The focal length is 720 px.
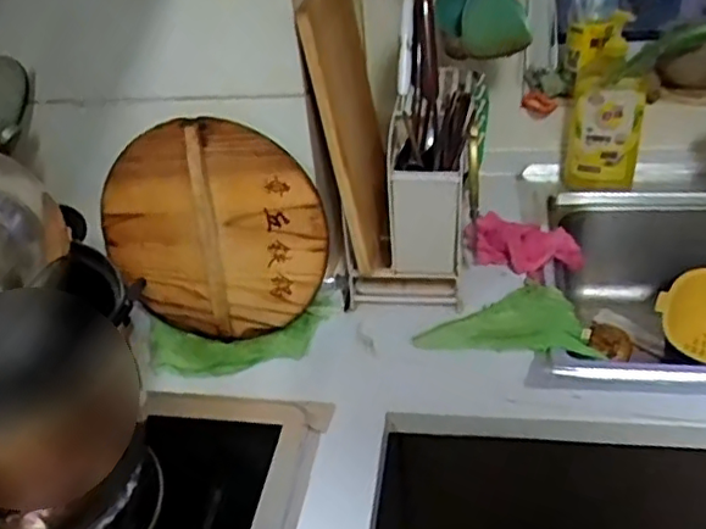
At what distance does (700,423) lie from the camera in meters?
0.835

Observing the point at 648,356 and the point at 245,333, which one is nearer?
the point at 245,333

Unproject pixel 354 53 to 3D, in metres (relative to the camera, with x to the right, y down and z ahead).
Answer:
(0.002, -0.291, 0.993)

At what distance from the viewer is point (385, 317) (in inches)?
40.44

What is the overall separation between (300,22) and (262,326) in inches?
16.51

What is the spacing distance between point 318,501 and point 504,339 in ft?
1.121

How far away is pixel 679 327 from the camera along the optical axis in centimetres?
124.5

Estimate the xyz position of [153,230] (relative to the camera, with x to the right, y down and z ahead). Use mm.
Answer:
(-261, -44, 940)

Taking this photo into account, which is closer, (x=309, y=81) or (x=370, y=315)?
(x=309, y=81)

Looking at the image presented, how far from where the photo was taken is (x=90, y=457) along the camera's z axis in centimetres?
70.8

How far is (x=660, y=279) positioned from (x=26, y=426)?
3.573 feet

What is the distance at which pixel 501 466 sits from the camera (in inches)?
37.57

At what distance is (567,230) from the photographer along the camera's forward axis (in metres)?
1.134

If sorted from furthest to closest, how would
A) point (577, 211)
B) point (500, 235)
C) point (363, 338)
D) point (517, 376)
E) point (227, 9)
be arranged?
point (577, 211), point (500, 235), point (363, 338), point (517, 376), point (227, 9)

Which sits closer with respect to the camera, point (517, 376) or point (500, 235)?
point (517, 376)

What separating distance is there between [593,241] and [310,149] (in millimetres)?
527

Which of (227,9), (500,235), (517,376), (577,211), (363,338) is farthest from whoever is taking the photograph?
(577,211)

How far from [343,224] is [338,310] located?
0.140 metres

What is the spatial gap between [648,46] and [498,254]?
1.956ft

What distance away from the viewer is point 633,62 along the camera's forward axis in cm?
132.1

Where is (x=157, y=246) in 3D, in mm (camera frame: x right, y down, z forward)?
(-257, -23, 949)

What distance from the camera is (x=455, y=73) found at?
1045 mm

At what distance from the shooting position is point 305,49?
81.9 centimetres
